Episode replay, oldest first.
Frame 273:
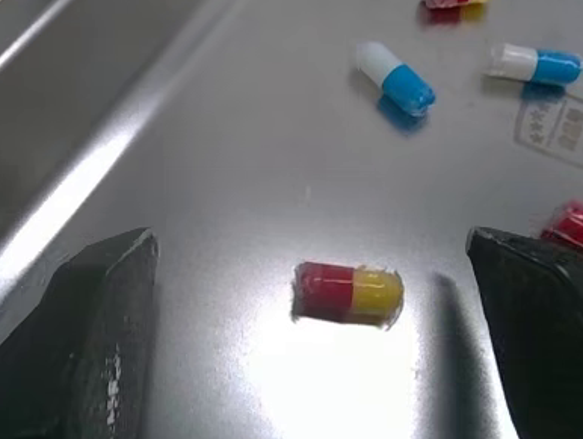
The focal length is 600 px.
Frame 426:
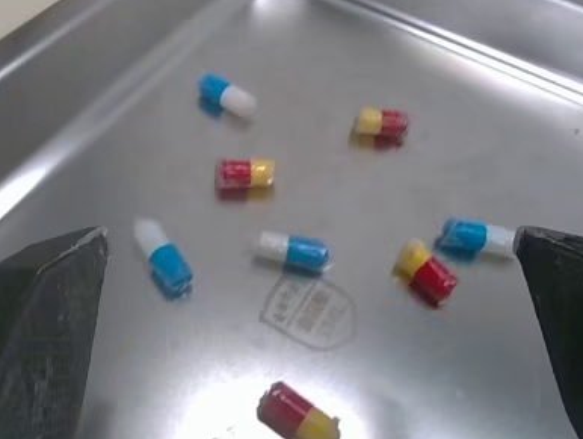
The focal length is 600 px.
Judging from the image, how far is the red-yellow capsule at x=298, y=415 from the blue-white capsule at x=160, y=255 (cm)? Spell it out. five centimetres
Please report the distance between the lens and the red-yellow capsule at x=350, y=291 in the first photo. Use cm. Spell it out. ten centimetres
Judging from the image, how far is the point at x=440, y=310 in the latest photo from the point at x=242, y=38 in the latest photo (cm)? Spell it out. twelve centimetres
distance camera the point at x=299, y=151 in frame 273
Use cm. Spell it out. twelve centimetres
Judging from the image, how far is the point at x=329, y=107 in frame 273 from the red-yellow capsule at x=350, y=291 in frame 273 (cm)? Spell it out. five centimetres
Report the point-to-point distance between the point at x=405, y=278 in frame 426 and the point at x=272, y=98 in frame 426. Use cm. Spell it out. eight centimetres
